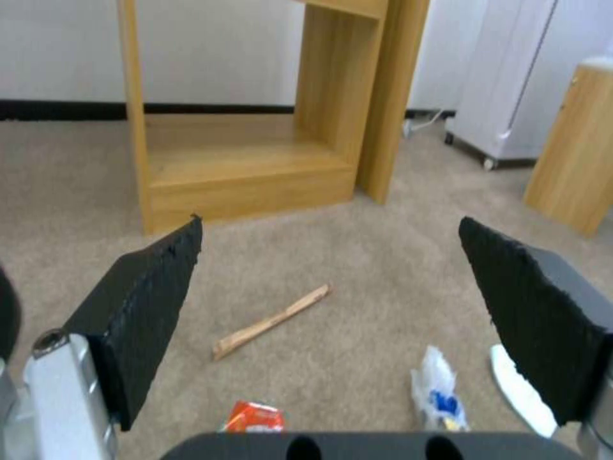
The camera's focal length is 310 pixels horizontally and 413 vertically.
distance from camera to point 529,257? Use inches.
3.5 inches
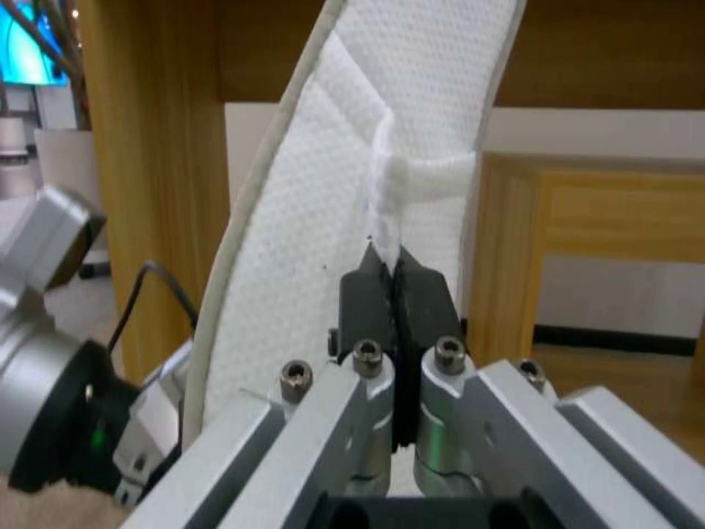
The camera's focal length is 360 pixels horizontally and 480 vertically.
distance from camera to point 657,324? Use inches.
45.1 inches
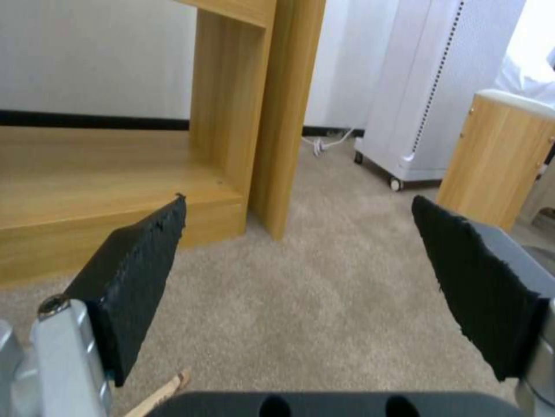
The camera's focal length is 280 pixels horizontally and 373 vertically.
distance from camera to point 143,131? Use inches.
34.8 inches
